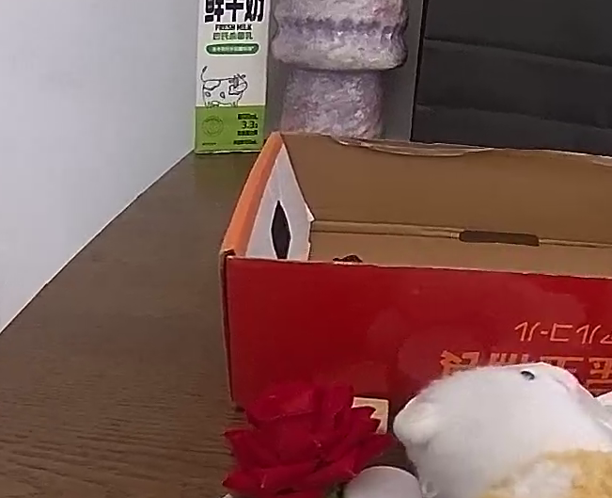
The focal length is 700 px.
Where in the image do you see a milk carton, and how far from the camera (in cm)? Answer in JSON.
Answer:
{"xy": [236, 40], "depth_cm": 68.1}

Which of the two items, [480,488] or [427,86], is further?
[427,86]

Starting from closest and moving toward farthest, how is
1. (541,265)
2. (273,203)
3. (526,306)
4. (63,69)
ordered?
(526,306) → (273,203) → (541,265) → (63,69)

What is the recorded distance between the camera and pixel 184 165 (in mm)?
678

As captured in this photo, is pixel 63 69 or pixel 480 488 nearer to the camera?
pixel 480 488

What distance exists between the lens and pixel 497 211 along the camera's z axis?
49.0 cm

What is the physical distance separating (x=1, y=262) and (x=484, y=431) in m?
0.876

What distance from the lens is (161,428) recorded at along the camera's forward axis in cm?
28.9

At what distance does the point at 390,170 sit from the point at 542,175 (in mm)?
108

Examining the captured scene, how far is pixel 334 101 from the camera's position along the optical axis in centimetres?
67.9

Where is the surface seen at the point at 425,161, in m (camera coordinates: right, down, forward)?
(0.081, -0.061, 0.481)

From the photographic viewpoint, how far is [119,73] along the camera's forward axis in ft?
2.652

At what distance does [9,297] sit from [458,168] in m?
0.714

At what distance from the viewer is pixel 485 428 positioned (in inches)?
7.77

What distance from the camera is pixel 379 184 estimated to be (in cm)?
48.8

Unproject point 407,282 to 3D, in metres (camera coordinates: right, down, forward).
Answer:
(0.039, 0.013, 0.267)

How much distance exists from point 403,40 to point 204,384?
467 mm

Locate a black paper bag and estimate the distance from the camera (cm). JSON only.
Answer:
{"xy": [557, 17], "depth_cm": 61.2}

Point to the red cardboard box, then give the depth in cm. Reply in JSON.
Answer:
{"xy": [545, 320], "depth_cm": 27.1}

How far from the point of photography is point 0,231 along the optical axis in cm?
90.8
